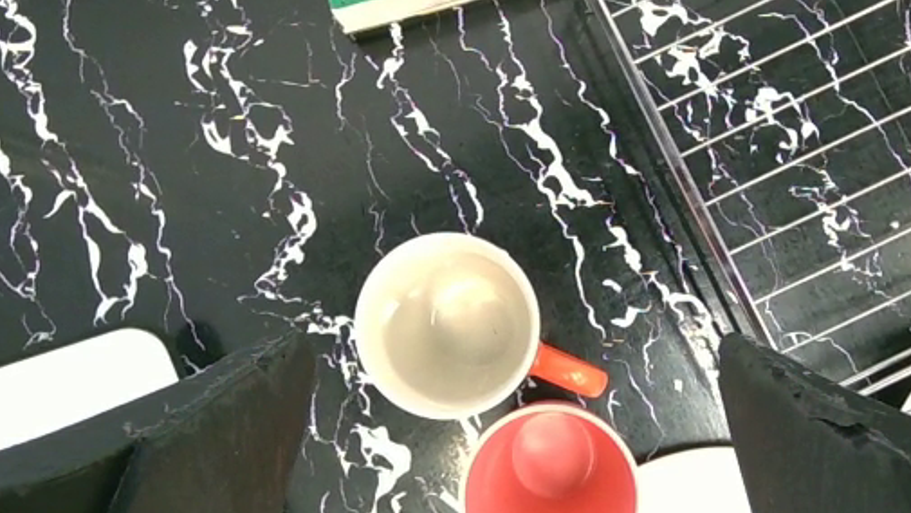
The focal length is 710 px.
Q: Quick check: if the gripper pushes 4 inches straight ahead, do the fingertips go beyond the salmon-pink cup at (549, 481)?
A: yes
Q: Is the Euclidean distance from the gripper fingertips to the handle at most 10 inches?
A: yes
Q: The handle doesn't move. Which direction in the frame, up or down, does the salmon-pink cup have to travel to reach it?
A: up
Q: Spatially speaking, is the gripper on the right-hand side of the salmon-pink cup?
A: no
